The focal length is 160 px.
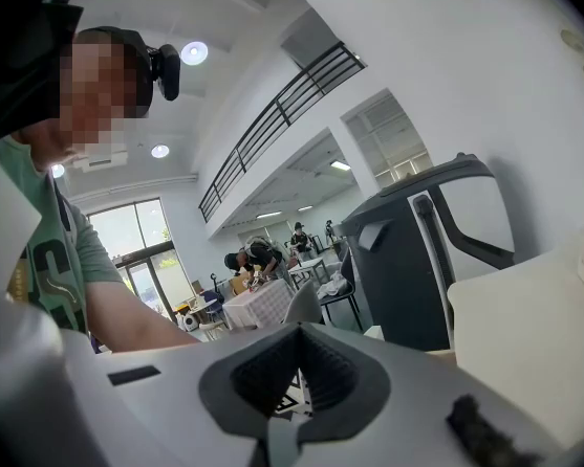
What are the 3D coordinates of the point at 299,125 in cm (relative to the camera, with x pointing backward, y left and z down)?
(-240.6, -10.8, -182.9)

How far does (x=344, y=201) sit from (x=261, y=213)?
2744 millimetres

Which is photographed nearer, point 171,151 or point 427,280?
point 427,280

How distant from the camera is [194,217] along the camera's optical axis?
500.1cm

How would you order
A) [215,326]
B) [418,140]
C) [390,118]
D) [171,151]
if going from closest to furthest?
[215,326], [390,118], [418,140], [171,151]

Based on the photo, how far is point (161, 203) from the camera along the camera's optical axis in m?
4.382

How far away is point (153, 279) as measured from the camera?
3.813m

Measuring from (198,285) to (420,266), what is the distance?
17.590 feet

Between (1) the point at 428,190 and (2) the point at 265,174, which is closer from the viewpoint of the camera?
(1) the point at 428,190

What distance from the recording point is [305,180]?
437.4 cm

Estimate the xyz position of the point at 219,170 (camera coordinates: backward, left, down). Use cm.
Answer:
(-421.0, 206.2, -183.0)

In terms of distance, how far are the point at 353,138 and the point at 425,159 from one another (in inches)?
166.53

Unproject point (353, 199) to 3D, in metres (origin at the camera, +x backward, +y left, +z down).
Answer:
(-4.747, -1.937, -1.096)

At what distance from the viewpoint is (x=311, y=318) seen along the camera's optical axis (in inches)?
33.48

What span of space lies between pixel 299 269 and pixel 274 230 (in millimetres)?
2955

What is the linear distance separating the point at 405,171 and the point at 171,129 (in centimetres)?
712.4

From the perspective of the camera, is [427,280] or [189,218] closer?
[427,280]

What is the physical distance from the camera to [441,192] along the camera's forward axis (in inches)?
14.98

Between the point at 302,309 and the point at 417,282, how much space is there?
22.90 inches

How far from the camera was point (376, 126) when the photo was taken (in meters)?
2.568

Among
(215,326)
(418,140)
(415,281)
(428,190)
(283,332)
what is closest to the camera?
(283,332)

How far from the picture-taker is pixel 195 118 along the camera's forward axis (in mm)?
3641

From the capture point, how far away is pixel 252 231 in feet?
19.679
